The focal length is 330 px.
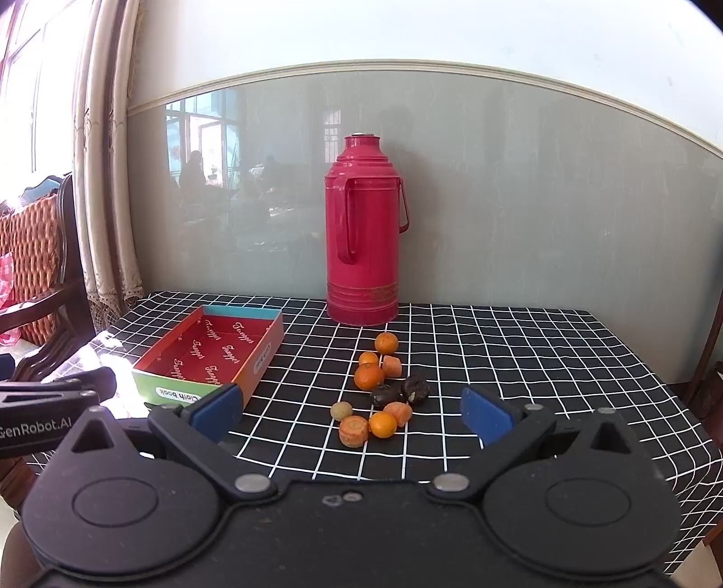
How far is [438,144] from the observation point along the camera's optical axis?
0.644m

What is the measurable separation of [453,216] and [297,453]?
1.882ft

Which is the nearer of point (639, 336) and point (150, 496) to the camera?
point (150, 496)

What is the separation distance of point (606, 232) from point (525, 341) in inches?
15.27

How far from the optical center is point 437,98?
1.989 ft

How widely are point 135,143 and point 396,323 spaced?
86.4cm

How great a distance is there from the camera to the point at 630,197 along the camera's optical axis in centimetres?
59.4

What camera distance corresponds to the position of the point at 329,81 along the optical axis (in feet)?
2.044

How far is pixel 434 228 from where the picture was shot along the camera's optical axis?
71.1cm

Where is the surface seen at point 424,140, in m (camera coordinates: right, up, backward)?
(0.151, 0.355, -0.645)

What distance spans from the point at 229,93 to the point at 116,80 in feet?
1.121

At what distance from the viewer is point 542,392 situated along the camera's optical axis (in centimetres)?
43.7

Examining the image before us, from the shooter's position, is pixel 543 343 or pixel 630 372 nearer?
pixel 630 372

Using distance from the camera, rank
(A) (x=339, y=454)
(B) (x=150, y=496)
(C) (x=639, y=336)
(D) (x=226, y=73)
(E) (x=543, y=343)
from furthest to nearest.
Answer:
(C) (x=639, y=336) → (D) (x=226, y=73) → (E) (x=543, y=343) → (A) (x=339, y=454) → (B) (x=150, y=496)

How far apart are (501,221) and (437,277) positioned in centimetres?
19.7

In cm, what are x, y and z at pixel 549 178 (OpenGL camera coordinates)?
(44.2, 28.9, -62.6)

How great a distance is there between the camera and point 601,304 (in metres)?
0.703

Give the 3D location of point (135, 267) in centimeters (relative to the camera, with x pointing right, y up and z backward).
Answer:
(-60.7, 11.1, -78.9)

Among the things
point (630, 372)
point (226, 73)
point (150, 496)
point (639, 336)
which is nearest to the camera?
point (150, 496)

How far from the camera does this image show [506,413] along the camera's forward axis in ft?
0.301

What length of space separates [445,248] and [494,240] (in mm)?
114

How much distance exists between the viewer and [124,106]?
2.015 feet

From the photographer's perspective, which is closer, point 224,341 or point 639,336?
point 224,341
